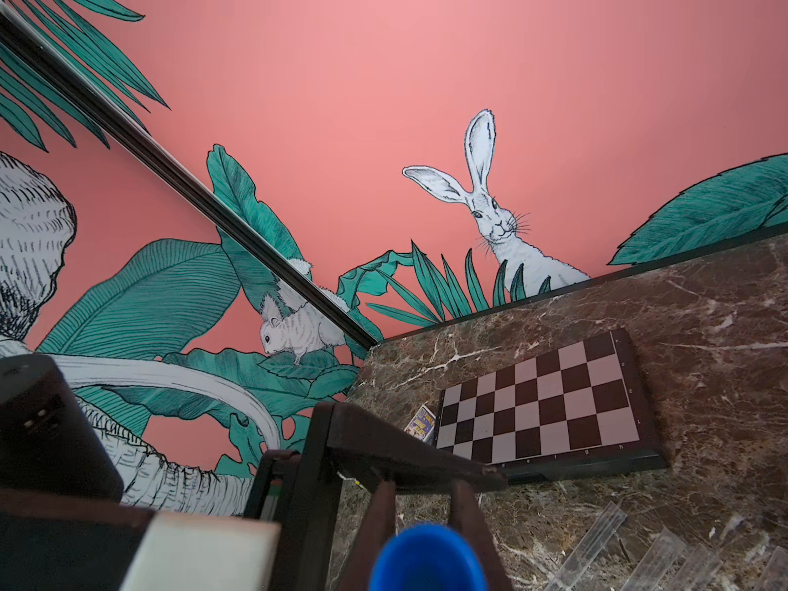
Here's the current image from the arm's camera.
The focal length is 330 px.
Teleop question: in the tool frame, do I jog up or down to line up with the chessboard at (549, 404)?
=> down
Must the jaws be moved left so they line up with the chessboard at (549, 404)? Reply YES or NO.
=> NO.
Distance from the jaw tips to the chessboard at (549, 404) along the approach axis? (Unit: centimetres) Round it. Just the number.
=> 24
